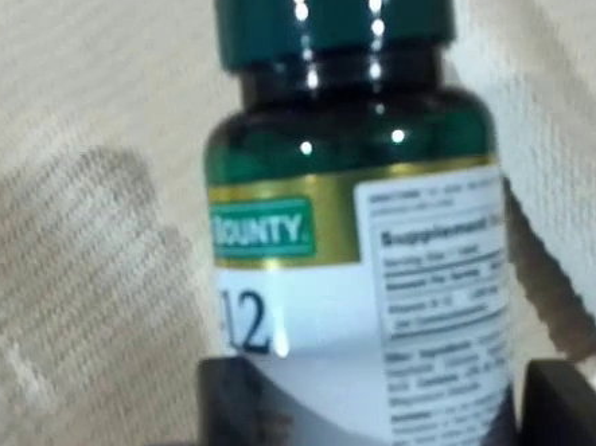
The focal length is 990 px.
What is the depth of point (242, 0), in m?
0.151
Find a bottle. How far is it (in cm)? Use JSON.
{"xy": [349, 168], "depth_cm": 14.3}
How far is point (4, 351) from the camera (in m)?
0.288
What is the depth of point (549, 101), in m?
0.268
